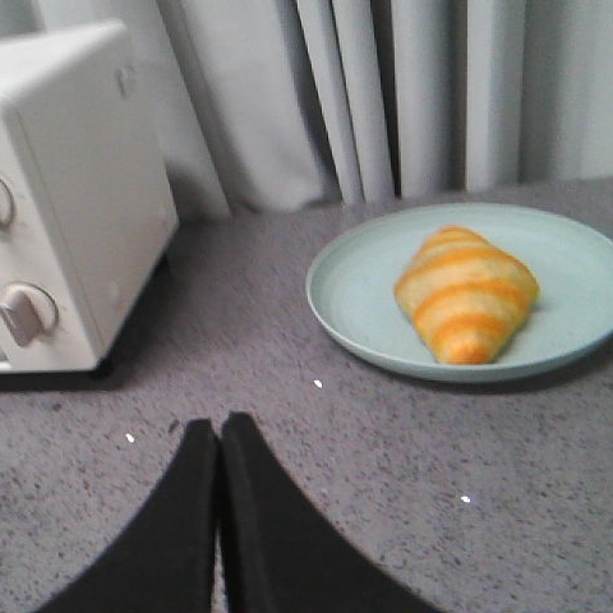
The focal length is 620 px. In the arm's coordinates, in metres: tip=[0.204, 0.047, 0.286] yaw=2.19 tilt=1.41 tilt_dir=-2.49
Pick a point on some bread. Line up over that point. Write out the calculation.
Bread: at (468, 294)
Going straight down, the gripper lands: below the picture
Error right in the picture: about 0.122 m
Error up in the picture: about 0.230 m
Picture right, in the arm's axes = (cos(yaw), sin(yaw)) = (cos(2.19), sin(2.19)) = (-0.580, 0.814)
Picture up, in the arm's axes = (-sin(yaw), cos(yaw)) = (-0.814, -0.580)
Move = error right * picture right + error up * picture up = 0.122 * (-0.580, 0.814) + 0.230 * (-0.814, -0.580) = (-0.258, -0.034) m
Target = tip + move = (0.204, 0.047) + (-0.258, -0.034) = (-0.054, 0.013) m
Distance to move = sqrt((-0.258)^2 + (-0.034)^2) = 0.260 m
Already lined up (within 0.02 m)? 0.260 >= 0.02, so no
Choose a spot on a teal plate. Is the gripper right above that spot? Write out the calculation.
Teal plate: at (359, 286)
Going straight down, the gripper lands: below the picture
Error right in the picture: about 0.073 m
Error up in the picture: about 0.319 m
Picture right, in the arm's axes = (cos(yaw), sin(yaw)) = (cos(2.19), sin(2.19)) = (-0.580, 0.814)
Picture up, in the arm's axes = (-sin(yaw), cos(yaw)) = (-0.814, -0.580)
Move = error right * picture right + error up * picture up = 0.073 * (-0.580, 0.814) + 0.319 * (-0.814, -0.580) = (-0.302, -0.126) m
Target = tip + move = (0.204, 0.047) + (-0.302, -0.126) = (-0.098, -0.079) m
Distance to move = sqrt((-0.302)^2 + (-0.126)^2) = 0.327 m
Lined up (within 0.02 m)? 0.327 >= 0.02, so no
